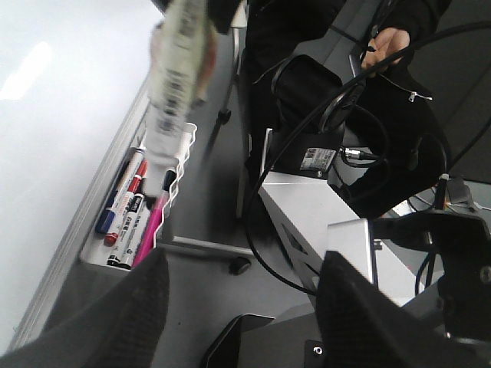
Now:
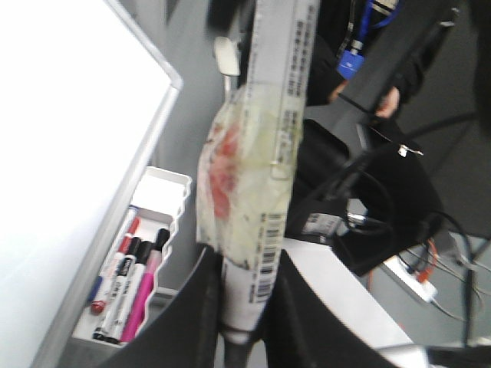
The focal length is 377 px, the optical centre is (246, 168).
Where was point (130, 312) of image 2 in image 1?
[140, 242]
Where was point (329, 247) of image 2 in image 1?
[326, 181]
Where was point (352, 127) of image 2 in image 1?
[345, 59]
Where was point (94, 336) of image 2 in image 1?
[108, 263]
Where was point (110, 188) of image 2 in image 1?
[112, 125]
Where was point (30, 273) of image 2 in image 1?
[41, 193]
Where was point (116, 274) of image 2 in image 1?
[127, 210]
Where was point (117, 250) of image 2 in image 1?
[127, 189]
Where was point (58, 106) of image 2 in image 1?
[58, 44]
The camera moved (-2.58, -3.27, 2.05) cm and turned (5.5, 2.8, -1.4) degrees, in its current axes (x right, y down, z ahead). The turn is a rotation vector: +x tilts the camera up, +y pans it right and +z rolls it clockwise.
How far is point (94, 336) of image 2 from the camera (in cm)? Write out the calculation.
Match in image 1: (108, 263)
Lens distortion: small
Corrected for the turn = (108, 263) rotated by (-5.5, -2.8, 1.4) degrees = (79, 301)
Disparity in y = 301 - 336 = -35 px
Pixels from centre = 301 - 168 = 133 px
Depth = (focal length * move down - pixels from centre * move ahead) / disparity = (377 * (-3.27) - 133 * 2.05) / (-35) = (-1232.79 - 272.65) / (-35) = -1505.44 / (-35) = 43.0 cm
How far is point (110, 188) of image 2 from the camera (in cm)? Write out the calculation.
Match in image 1: (112, 125)
Lens distortion: small
Corrected for the turn = (112, 125) rotated by (-5.5, -2.8, 1.4) degrees = (93, 157)
Disparity in y = 157 - 188 = -31 px
Pixels from centre = 157 - 168 = -11 px
Depth = (focal length * move down - pixels from centre * move ahead) / disparity = (377 * (-3.27) - (-11) * 2.05) / (-31) = (-1232.79 - (-22.55)) / (-31) = -1210.24 / (-31) = 39.0 cm
